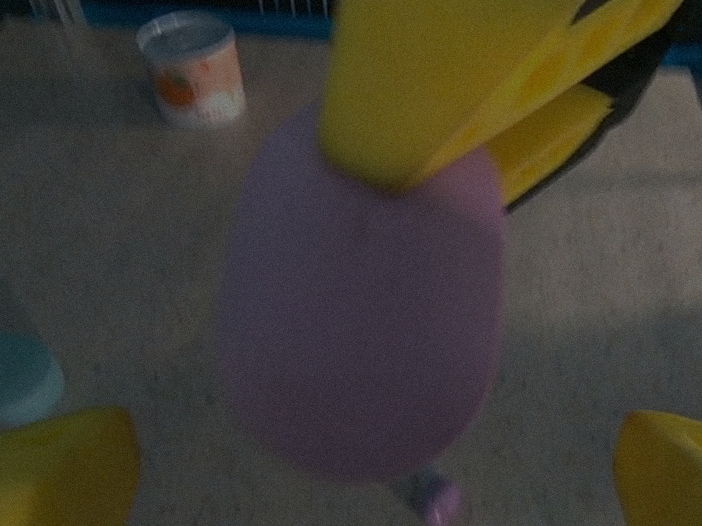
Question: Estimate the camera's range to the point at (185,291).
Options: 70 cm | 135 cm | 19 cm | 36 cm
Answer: 36 cm

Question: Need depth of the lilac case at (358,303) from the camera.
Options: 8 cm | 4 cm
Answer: 8 cm

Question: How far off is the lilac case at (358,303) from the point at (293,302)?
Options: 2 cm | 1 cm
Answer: 1 cm

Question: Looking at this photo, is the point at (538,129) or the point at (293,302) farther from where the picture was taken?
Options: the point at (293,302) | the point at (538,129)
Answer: the point at (538,129)

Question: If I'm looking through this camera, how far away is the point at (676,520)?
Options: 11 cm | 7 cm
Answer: 7 cm

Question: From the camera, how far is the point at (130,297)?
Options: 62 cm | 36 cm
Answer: 36 cm

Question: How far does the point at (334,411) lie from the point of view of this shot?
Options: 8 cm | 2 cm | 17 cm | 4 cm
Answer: 8 cm

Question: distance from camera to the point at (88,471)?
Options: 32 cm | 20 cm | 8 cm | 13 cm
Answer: 8 cm

